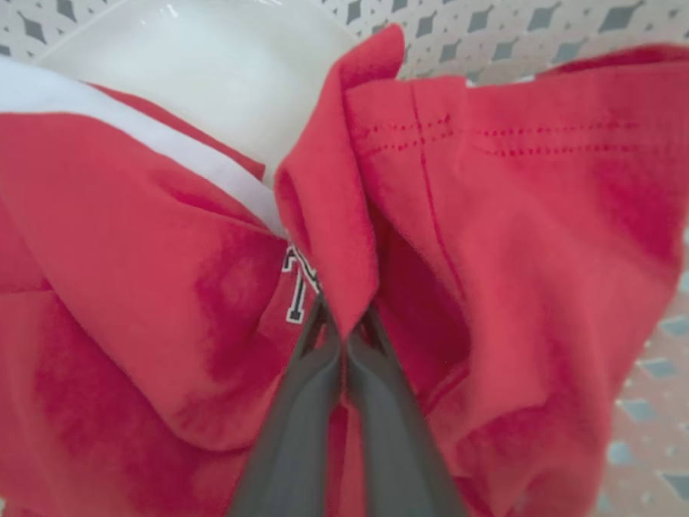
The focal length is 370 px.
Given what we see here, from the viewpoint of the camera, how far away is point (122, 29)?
0.138 metres

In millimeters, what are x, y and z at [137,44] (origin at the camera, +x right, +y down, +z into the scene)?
(-81, -83, 141)

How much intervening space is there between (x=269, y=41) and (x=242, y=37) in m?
0.011

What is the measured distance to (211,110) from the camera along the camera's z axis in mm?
150

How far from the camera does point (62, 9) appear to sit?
0.402ft

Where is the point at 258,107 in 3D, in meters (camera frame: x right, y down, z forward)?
(-0.036, -0.062, 0.152)

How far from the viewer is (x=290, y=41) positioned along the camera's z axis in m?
0.139

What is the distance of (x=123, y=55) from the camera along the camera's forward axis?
0.140 metres

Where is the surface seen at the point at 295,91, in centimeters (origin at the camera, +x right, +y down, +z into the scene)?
(-2.0, -6.7, 14.9)

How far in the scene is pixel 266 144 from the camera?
0.152 metres

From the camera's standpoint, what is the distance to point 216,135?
0.150 m

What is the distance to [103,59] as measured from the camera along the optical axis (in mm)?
138

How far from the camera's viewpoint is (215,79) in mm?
149
